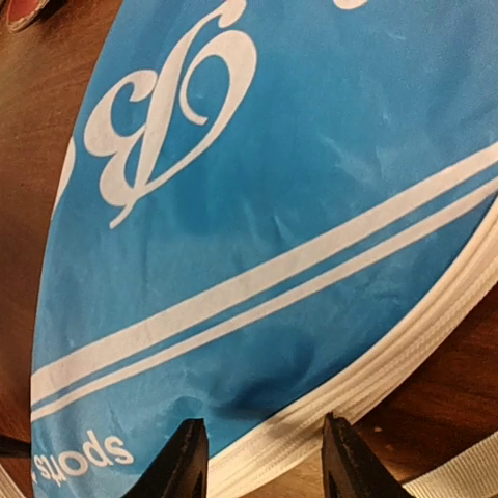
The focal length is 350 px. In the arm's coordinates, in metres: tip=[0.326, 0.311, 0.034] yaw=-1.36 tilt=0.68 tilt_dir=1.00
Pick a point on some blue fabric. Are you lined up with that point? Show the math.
Blue fabric: pixel (355, 103)
Where the gripper would land if lowered straight down: (285, 418)
Offset right in the picture ≈ 0.026 m
Offset up in the picture ≈ 0.096 m
Picture right, in the arm's axes = (cos(yaw), sin(yaw)) = (cos(-1.36), sin(-1.36)) = (0.209, -0.978)
Picture up, in the arm's axes = (-sin(yaw), cos(yaw)) = (0.978, 0.209)
Move = offset right × picture right + offset up × picture up = 0.026 × (0.209, -0.978) + 0.096 × (0.978, 0.209) = (0.099, -0.005) m
Goal = tip + move = (0.326, 0.311) + (0.099, -0.005) = (0.425, 0.306) m
Length of the move = √(0.099² + (-0.005)²) = 0.099 m
Lined up (within 0.02 m)? 0.099 ≥ 0.02, so no
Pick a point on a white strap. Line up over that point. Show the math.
White strap: pixel (475, 476)
Where the gripper would land if lowered straight down: (285, 418)
Offset right in the picture ≈ 0.063 m
Offset up in the picture ≈ -0.020 m
Picture right, in the arm's axes = (cos(yaw), sin(yaw)) = (cos(-1.36), sin(-1.36)) = (0.209, -0.978)
Picture up, in the arm's axes = (-sin(yaw), cos(yaw)) = (0.978, 0.209)
Move = offset right × picture right + offset up × picture up = 0.063 × (0.209, -0.978) + (-0.020) × (0.978, 0.209) = (-0.006, -0.066) m
Goal = tip + move = (0.326, 0.311) + (-0.006, -0.066) = (0.320, 0.245) m
Length of the move = √((-0.006)² + (-0.066)²) = 0.066 m
Lined up to begin with (within 0.02 m)? 0.066 ≥ 0.02, so no
